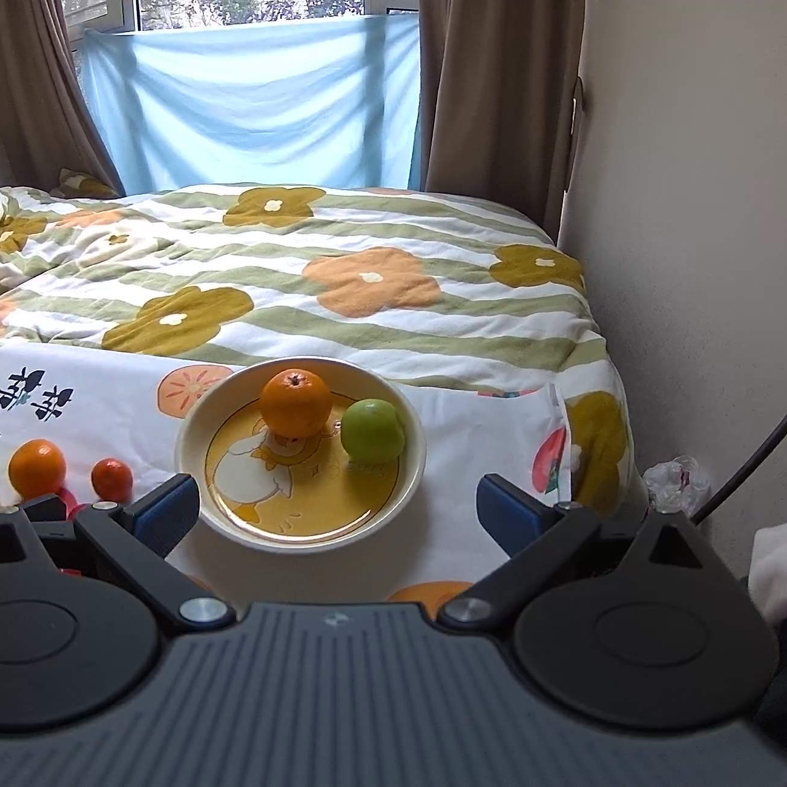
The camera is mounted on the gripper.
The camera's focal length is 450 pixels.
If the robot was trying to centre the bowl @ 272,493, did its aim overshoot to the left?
No
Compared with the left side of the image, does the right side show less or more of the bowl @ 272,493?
Less
